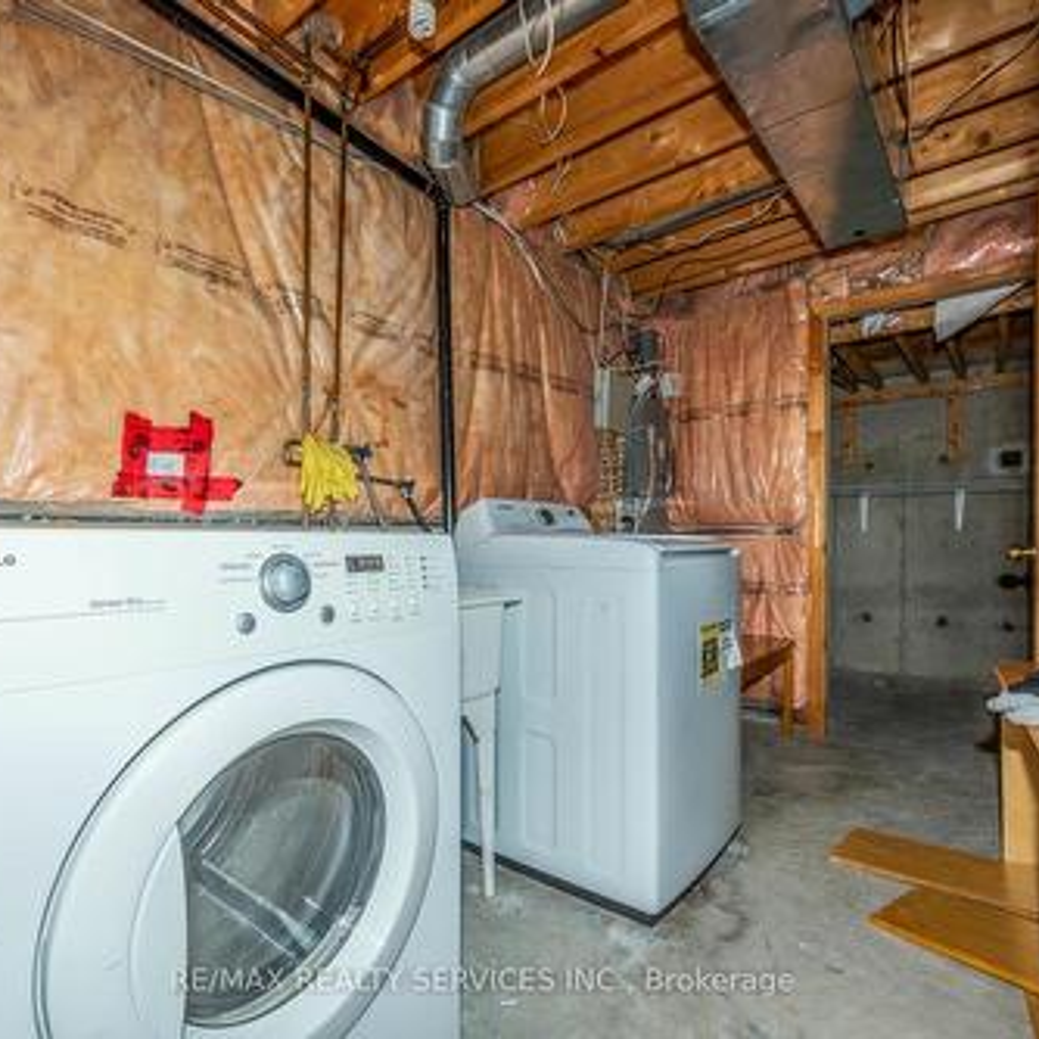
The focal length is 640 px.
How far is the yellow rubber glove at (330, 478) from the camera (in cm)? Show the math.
Endpoints: (320, 435), (320, 514)
Actual span ≈ 21.4 cm
Span in the image = 514 - 435 = 79 px
Depth = focal length × actual span / span in the image = 640 × 21.4 / 79 = 173.4 cm
